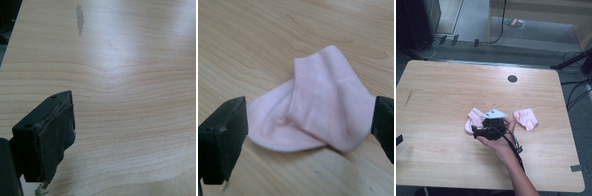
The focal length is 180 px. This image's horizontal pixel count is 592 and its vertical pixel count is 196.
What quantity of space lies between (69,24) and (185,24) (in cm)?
20.0

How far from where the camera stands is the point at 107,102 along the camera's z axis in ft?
0.50

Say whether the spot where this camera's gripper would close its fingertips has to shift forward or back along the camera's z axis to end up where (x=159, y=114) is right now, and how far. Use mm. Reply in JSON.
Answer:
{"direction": "forward", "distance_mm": 40}

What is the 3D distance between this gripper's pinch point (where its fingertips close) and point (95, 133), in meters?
0.04

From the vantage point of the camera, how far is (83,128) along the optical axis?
0.13 meters

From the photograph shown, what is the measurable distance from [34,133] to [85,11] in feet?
0.79

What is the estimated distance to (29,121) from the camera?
0.234 feet

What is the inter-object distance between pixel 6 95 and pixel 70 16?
0.504ft

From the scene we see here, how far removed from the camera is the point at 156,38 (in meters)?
0.24

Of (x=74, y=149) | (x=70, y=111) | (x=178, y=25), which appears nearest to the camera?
(x=70, y=111)

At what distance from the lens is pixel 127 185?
0.11m

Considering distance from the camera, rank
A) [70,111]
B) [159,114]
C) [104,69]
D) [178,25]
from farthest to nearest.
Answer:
[178,25]
[104,69]
[159,114]
[70,111]

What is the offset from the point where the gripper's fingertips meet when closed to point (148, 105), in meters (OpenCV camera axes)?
(0.016, -0.001, 0.045)

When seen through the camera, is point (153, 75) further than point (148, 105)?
Yes

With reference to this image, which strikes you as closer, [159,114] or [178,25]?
[159,114]

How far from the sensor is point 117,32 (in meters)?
0.24

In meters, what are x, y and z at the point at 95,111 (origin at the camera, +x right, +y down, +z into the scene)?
(-0.002, 0.011, 0.145)

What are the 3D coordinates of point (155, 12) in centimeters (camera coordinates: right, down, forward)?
(10.4, -15.5, 30.8)

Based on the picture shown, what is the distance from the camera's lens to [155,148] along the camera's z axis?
0.418 feet

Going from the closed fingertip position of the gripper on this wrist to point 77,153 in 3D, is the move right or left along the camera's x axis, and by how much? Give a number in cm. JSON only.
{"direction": "left", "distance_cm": 4.2}

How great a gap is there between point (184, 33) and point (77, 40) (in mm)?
174

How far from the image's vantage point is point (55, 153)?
0.08 metres

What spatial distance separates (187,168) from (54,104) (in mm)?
102

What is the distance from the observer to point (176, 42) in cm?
24.3

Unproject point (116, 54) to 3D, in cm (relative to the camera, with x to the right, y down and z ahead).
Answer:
(2.2, -5.0, 20.3)

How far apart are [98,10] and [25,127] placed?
251mm
